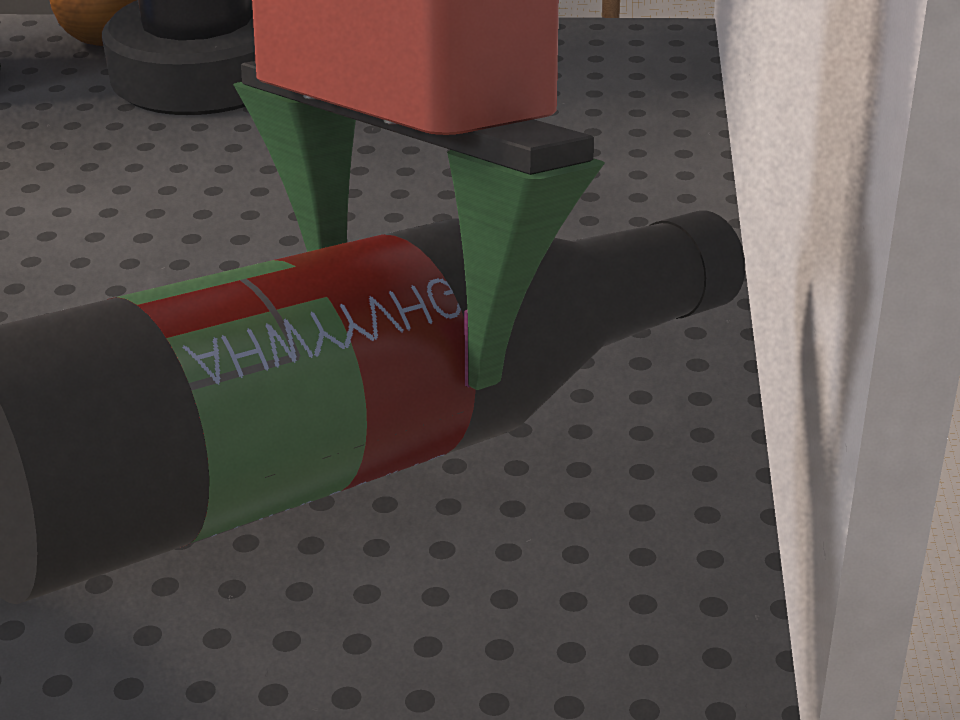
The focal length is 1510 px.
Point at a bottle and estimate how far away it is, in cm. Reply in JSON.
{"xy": [297, 383], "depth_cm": 34.3}
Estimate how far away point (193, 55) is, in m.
0.789
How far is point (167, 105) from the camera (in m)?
0.803
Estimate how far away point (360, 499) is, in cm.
54.6
